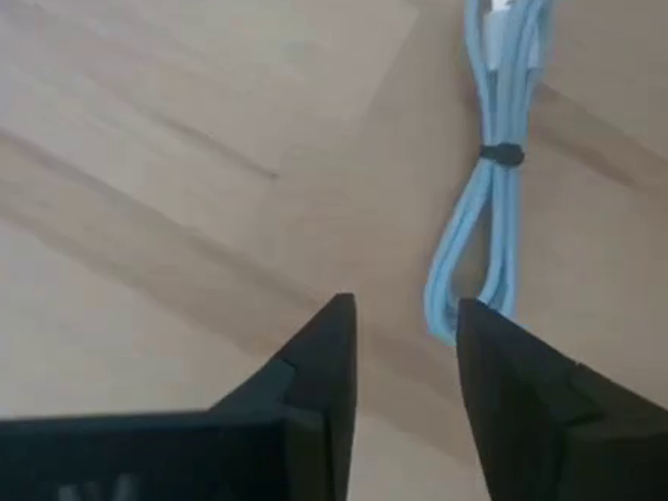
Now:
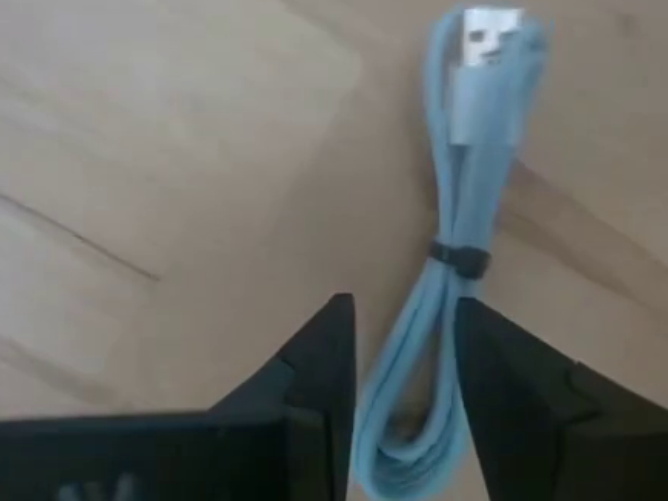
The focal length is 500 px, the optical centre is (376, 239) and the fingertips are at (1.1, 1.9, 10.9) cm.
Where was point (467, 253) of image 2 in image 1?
[504, 147]
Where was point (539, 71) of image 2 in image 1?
[549, 8]
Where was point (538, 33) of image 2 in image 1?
out of view
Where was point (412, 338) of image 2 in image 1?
[464, 227]
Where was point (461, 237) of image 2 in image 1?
[502, 139]
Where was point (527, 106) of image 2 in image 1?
[547, 38]
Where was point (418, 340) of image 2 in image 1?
[469, 228]
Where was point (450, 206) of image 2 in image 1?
[490, 117]
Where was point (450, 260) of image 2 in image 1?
[495, 156]
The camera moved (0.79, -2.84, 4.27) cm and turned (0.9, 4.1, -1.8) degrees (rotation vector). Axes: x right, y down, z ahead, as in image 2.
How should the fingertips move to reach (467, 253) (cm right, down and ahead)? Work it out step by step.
Same point in image 1: (504, 147)
Lens distortion: small
With the camera's turn undone = (504, 147) rotated by (-0.9, -4.1, 1.8) degrees = (469, 160)
Disparity in y = 160 - 253 = -93 px
Pixels from centre = 160 - 239 = -79 px
Depth = (focal length * move down - pixels from centre * move ahead) / disparity = (500 * (-2.84) - (-79) * 4.27) / (-93) = (-1420 - (-337.33)) / (-93) = -1082.67 / (-93) = 11.6 cm
Right of the camera = (x - centre x) * depth / focal length = (467 - 376) * 11.6 / 500 = 2.1 cm
Down from the camera = (y - centre y) * depth / focal length = (253 - 239) * 11.6 / 500 = 0.3 cm
Offset = (right, down, depth) - fingertips = (2.1, 0.3, 11.6) - (1.1, 1.9, 10.9) = (1.0, -1.6, 0.7) cm
Is that point where the fingertips would close? maybe
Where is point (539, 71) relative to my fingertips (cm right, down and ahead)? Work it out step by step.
Same point in image 1: (549, 8)
Lens distortion: small
With the camera's turn undone = (549, 8) rotated by (-0.9, -4.1, 1.8) degrees = (516, 27)
Disparity in y = 27 - 71 = -44 px
Pixels from centre = 27 - 239 = -212 px
Depth = (focal length * move down - pixels from centre * move ahead) / disparity = (500 * (-2.84) - (-212) * 4.27) / (-44) = (-1420 - (-905.24)) / (-44) = -514.76 / (-44) = 11.7 cm
Right of the camera = (x - centre x) * depth / focal length = (539 - 376) * 11.7 / 500 = 3.8 cm
Down from the camera = (y - centre y) * depth / focal length = (71 - 239) * 11.7 / 500 = -3.9 cm
Offset = (right, down, depth) - fingertips = (3.8, -3.9, 11.7) - (1.1, 1.9, 10.9) = (2.7, -5.8, 0.8) cm
Is that point where the fingertips would close? no
